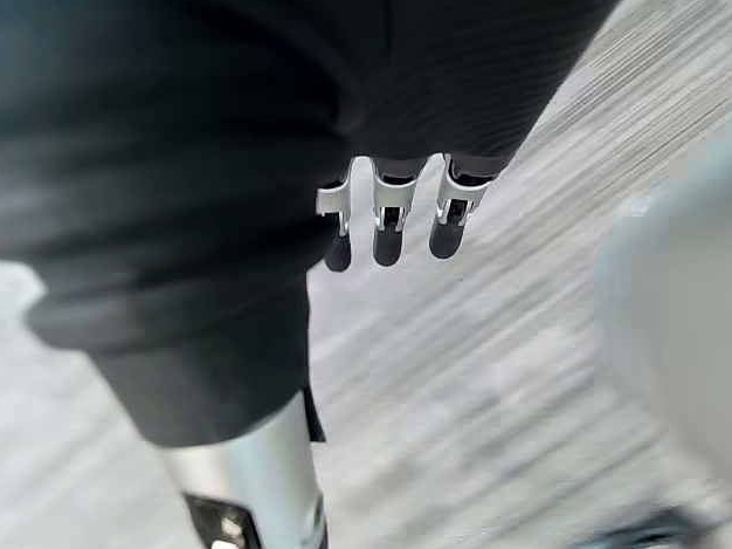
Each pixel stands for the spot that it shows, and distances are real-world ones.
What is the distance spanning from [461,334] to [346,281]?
21.4cm

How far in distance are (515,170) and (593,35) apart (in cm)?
55.1

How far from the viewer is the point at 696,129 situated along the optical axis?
20.00 inches

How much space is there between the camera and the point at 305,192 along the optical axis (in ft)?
0.18

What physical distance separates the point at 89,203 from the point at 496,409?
560 mm

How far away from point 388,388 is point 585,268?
341 mm

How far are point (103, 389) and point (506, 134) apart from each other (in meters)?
0.96

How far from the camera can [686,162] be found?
50.3 centimetres

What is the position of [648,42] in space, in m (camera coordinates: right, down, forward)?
(0.434, -0.356, 0.554)

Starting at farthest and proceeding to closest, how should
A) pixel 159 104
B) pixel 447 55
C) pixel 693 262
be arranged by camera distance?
pixel 693 262 > pixel 447 55 > pixel 159 104

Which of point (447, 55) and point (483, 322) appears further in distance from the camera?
point (483, 322)

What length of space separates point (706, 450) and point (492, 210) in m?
0.41

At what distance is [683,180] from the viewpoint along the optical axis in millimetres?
499

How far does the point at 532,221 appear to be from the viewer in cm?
55.1

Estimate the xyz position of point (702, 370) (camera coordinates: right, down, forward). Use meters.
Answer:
(0.420, 0.120, 0.439)

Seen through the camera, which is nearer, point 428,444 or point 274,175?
point 274,175

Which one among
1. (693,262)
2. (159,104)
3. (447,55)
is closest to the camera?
(159,104)

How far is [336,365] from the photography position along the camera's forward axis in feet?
1.97

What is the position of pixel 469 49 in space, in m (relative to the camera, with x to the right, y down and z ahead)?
(0.018, -0.038, 0.062)

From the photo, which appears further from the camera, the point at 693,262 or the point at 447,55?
the point at 693,262

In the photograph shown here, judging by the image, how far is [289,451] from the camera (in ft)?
0.20

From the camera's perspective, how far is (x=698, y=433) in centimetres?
42.5

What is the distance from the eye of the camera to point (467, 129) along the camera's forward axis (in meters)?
0.08
